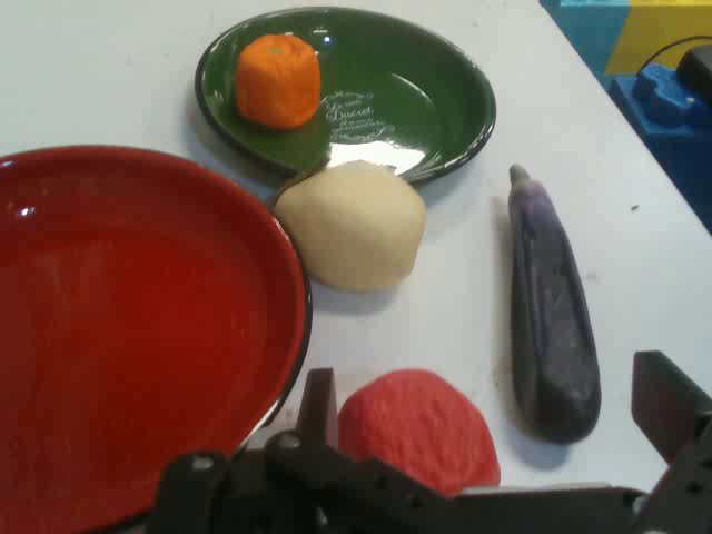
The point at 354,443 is 2.4 in above the table.
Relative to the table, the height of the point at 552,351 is 1.4 in.
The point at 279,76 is 1.7 in above the table.
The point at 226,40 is 1.2 in above the table.
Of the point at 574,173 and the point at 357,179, the point at 357,179 is higher.
